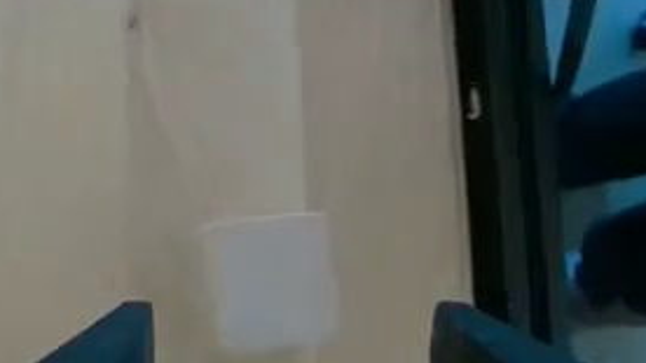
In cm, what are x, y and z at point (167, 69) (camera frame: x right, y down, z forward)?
(-4.3, -3.0, 20.3)

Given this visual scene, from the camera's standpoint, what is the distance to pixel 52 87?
191 mm

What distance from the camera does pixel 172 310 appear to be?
19.4 cm

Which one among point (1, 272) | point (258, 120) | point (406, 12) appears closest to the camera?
point (1, 272)

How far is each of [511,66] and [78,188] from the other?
13.3 centimetres

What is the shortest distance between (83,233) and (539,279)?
132 mm

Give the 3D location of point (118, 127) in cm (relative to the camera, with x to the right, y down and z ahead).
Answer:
(-5.4, -1.4, 19.6)

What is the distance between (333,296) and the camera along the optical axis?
8.31 inches

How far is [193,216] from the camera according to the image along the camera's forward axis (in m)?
0.20

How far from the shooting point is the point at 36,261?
0.599 ft

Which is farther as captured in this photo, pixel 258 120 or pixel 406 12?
pixel 406 12

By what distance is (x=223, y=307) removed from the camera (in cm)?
19.9

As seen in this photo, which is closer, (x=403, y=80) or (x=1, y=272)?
(x=1, y=272)

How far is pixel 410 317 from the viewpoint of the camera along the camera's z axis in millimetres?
219

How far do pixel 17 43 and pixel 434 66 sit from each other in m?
0.12

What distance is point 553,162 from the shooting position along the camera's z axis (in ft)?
0.78

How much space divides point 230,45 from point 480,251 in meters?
0.09

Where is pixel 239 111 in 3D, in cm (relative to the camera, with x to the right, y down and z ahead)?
(-2.4, -1.9, 20.9)

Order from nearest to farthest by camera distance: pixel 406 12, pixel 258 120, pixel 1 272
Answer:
pixel 1 272 → pixel 258 120 → pixel 406 12

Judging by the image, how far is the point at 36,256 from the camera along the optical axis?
0.18 meters

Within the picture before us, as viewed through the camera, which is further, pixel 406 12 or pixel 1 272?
pixel 406 12

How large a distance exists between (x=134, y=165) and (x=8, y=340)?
0.181ft
